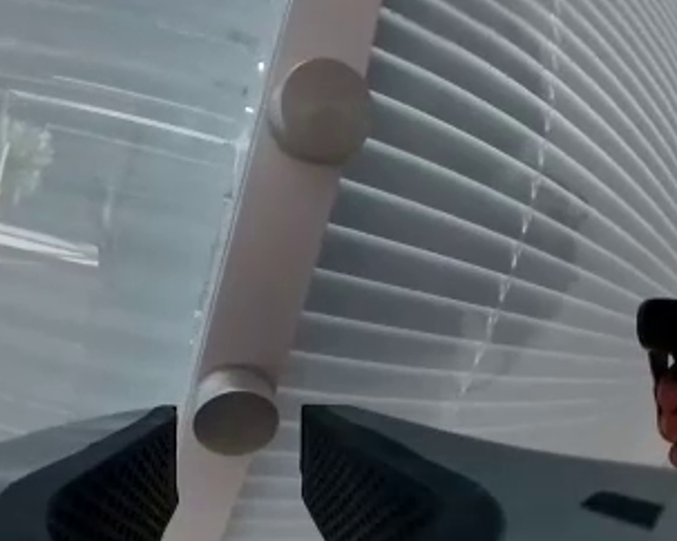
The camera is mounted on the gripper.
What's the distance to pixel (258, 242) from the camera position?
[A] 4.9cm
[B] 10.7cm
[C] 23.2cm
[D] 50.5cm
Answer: [B] 10.7cm
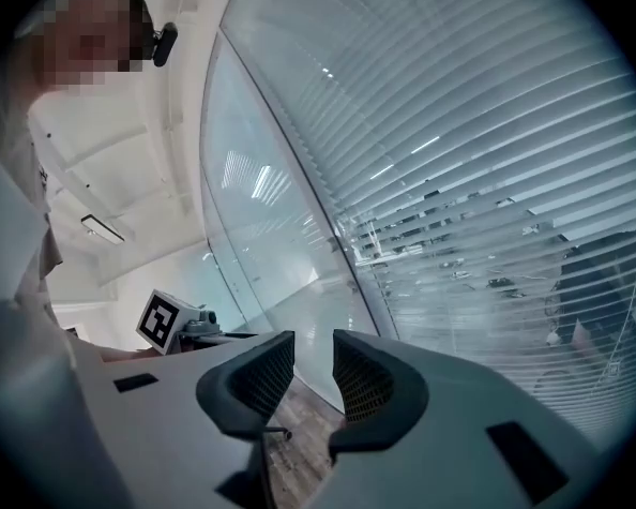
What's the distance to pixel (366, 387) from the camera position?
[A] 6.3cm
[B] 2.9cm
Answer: [A] 6.3cm
